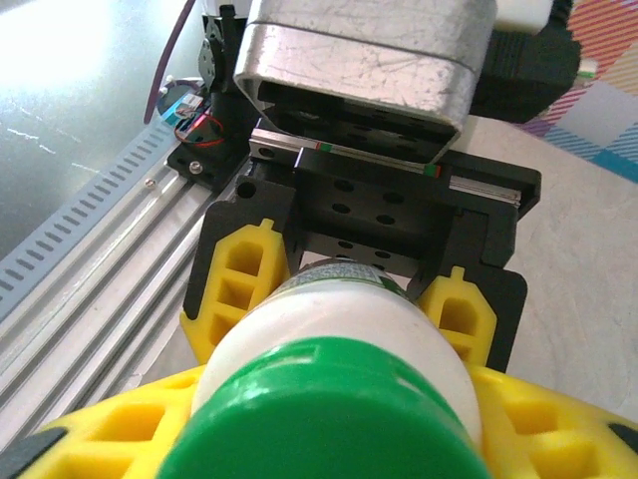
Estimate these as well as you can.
**Checking: how far is the green cap near (319, 419) from my camera right now?**
4.4 cm

**Let me know the depth of point (493, 224).**
12.0 cm

